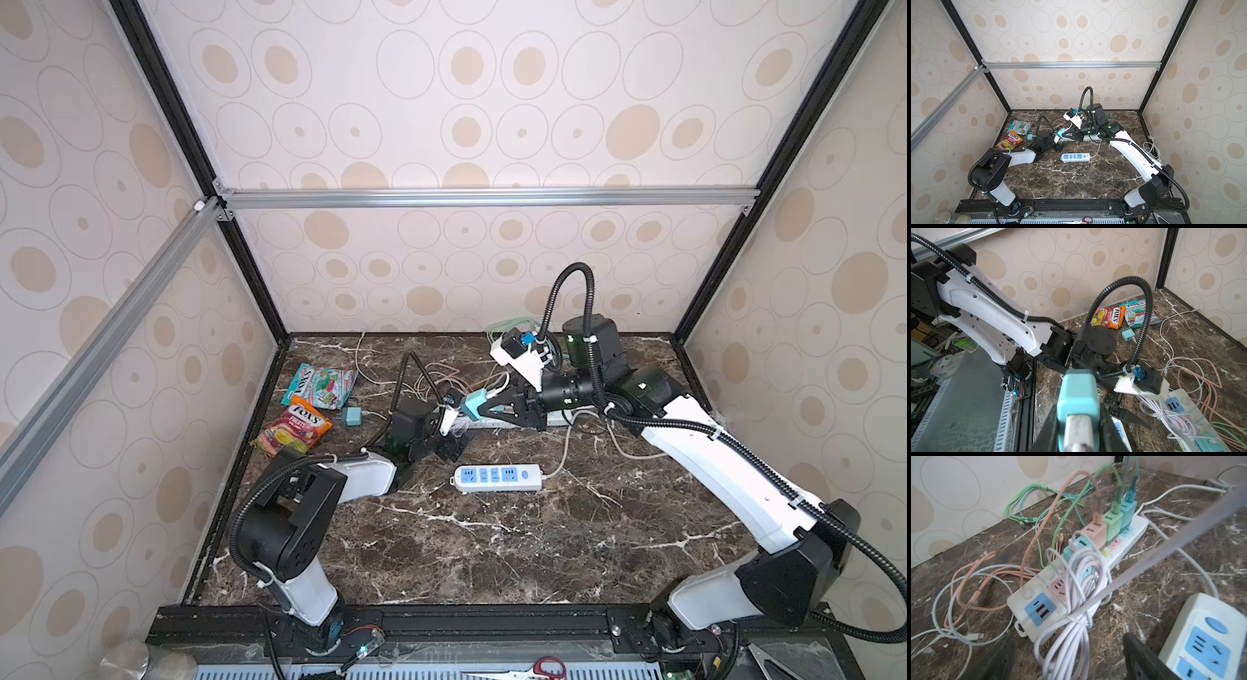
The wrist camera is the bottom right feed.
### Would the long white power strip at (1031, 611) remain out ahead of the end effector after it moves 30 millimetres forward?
yep

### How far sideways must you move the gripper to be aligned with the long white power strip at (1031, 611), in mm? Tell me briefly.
Maybe 51 millimetres to the left.

